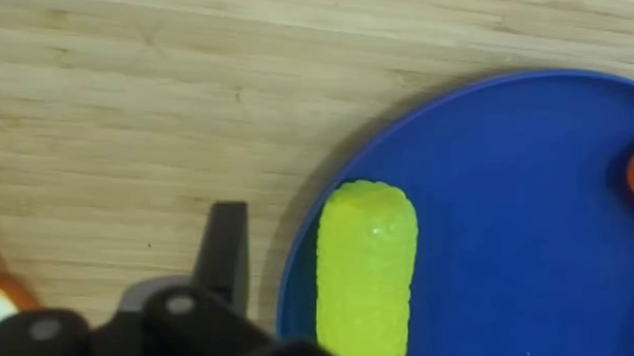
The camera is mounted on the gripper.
Operator: Say which is nearer to the lens: the point at (x=47, y=43) or the plate at (x=515, y=219). Format: JSON
Robot: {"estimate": "point at (x=47, y=43)"}
Operator: Looking at this photo, what's the depth of the point at (x=301, y=161) in centimeters? Format: JSON
Robot: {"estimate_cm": 34.9}
Operator: How much distance separates the camera from the point at (x=5, y=263) in centimeters? Format: JSON
Robot: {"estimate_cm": 34.9}
Operator: camera to the point at (x=258, y=270) distance pls
[centimeters] Format: JSON
Robot: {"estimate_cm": 37.0}
Operator: distance camera the point at (x=554, y=232)
[centimeters] Format: JSON
Robot: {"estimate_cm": 38.6}
Operator: How far back from the lens is the point at (x=21, y=216) in centimeters? Format: JSON
Robot: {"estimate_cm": 34.0}
Operator: please estimate depth for the point at (x=131, y=5)
[centimeters] Format: JSON
Robot: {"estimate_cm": 30.8}
